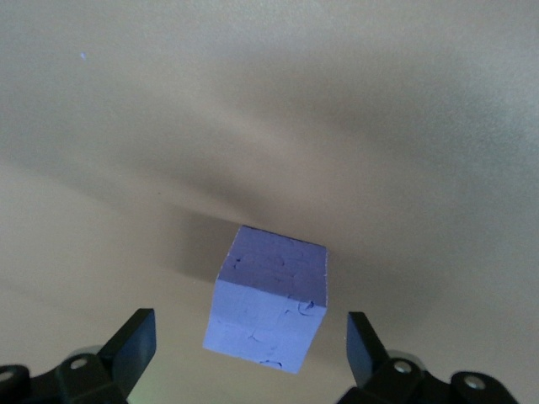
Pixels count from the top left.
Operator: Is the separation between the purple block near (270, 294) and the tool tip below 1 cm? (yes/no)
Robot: no
